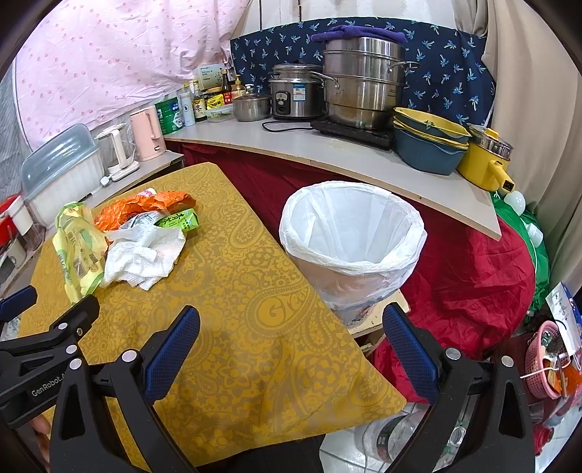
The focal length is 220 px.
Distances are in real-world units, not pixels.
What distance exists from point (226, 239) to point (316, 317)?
0.661ft

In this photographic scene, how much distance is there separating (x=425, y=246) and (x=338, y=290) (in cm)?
38.8

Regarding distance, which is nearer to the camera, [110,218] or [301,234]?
[110,218]

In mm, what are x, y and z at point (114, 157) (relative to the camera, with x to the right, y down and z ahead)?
(-765, -375, 687)

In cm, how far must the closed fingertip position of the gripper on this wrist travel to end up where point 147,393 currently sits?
9.3

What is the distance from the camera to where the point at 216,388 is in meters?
0.200

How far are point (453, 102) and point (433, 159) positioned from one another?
0.398 metres

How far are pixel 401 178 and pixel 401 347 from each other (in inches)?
19.29

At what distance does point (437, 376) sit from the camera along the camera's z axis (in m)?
0.057

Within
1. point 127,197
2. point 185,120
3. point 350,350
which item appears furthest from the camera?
point 185,120

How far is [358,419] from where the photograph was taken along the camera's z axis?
8.46 inches

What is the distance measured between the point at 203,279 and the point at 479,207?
608mm

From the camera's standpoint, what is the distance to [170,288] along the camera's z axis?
299mm

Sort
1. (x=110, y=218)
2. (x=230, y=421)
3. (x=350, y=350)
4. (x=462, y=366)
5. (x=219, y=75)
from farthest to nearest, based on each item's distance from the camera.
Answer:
(x=219, y=75) → (x=110, y=218) → (x=350, y=350) → (x=230, y=421) → (x=462, y=366)

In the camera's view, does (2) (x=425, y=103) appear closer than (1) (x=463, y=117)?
No

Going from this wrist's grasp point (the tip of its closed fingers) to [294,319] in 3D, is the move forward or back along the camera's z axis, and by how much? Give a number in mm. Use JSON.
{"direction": "forward", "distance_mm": 136}

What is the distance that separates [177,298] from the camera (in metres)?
0.286

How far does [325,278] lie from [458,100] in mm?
834

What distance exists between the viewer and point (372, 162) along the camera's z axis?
53.7 cm

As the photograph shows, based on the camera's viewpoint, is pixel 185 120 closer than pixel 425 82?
No

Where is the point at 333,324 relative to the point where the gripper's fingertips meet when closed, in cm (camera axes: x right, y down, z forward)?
(4.9, 6.1, 13.1)

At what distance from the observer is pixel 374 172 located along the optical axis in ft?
1.610

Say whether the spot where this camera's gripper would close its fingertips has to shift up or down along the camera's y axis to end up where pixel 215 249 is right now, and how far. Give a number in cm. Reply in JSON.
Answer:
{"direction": "up", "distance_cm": 2.8}

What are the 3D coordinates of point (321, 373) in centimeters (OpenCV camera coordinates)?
(3.2, 13.9, 21.5)

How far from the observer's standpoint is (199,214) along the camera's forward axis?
1.416 ft

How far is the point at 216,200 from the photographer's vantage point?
1.535 ft

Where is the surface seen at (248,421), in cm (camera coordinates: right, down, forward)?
(-4.5, 18.1, 17.6)
